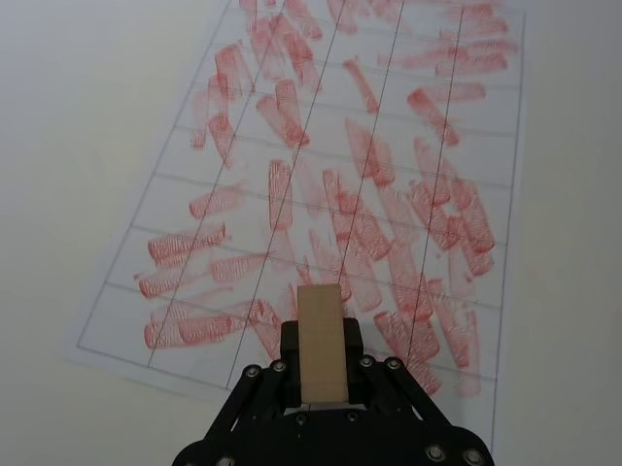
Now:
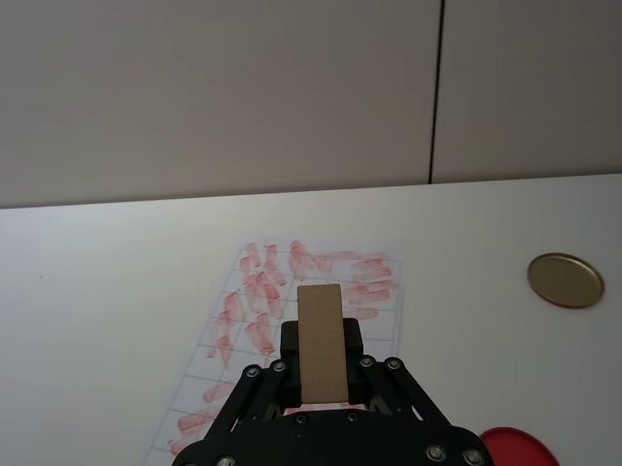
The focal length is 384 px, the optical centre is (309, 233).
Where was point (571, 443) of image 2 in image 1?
out of view
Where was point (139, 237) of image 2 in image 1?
out of view
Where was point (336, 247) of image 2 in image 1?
out of view
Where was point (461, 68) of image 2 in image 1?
out of view
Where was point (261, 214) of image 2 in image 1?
out of view
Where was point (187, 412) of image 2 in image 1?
[162, 231]
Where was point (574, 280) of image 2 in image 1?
out of view
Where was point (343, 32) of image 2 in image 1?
out of view
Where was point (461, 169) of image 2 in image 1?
out of view
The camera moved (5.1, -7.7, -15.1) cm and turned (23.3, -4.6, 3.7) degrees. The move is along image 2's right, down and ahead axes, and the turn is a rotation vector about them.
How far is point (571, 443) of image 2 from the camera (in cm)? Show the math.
Match in image 1: out of view, so can't triangulate
Depth ≈ 28.2 cm
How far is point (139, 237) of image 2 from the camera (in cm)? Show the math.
Match in image 1: out of view, so can't triangulate
Depth ≈ 51.5 cm
